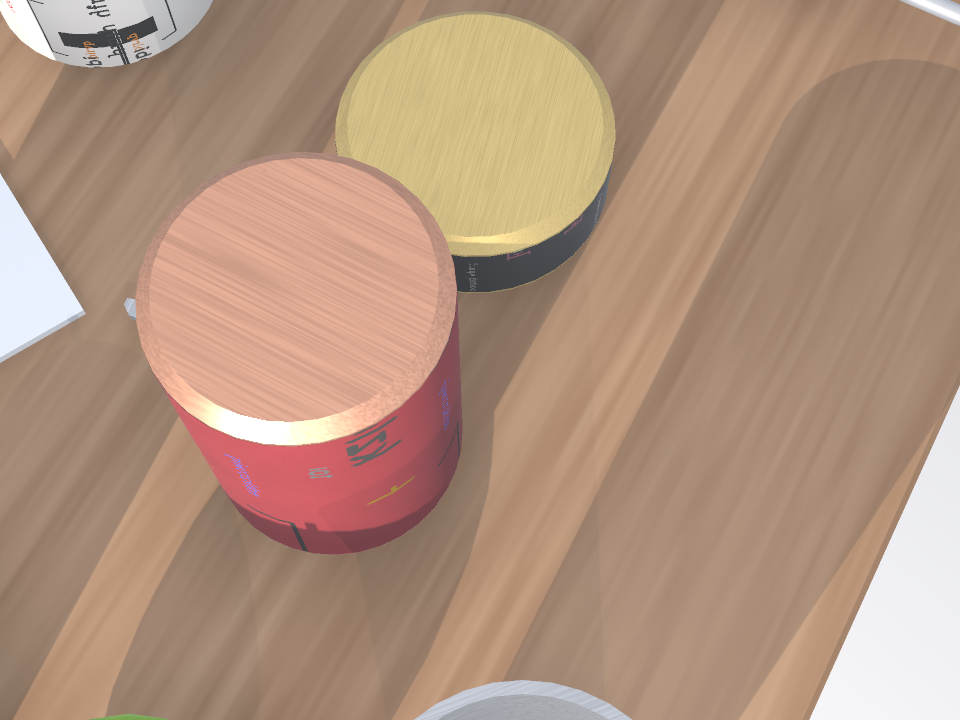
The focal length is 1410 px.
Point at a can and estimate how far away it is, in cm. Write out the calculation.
Pixel: (487, 139)
Opposite edges: (396, 32), (582, 244)
Apparent span = √((582 − 396)² + (244 − 32)²) = 282 px
Physical span ≈ 8.7 cm
Depth = focal length × physical span / apparent span = 1410 × 8.7 / 282 = 43.5 cm
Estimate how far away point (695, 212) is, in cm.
45.1
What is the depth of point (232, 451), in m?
0.326
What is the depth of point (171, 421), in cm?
42.6
